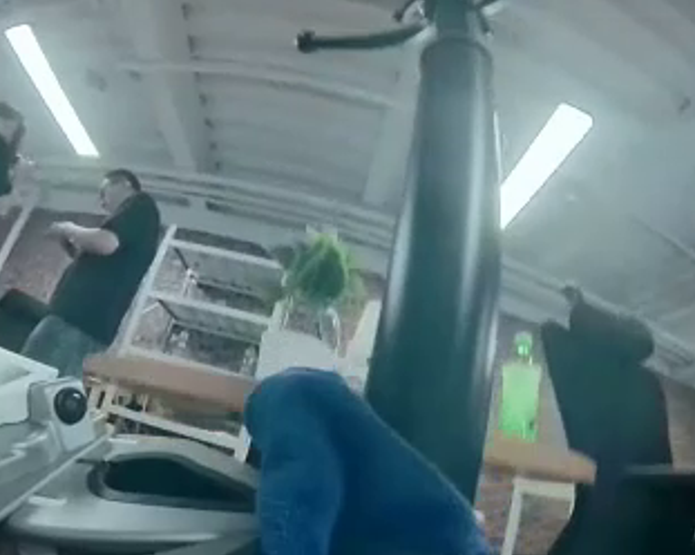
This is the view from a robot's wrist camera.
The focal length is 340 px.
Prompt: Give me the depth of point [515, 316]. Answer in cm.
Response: 339.7 cm

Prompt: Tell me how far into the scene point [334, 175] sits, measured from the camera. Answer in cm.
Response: 315.2 cm

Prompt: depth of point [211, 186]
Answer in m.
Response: 2.935 m

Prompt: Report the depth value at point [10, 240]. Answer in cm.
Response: 261.7 cm

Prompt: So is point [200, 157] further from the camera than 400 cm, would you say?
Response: no

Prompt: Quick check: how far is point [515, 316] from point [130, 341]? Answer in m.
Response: 3.510 m

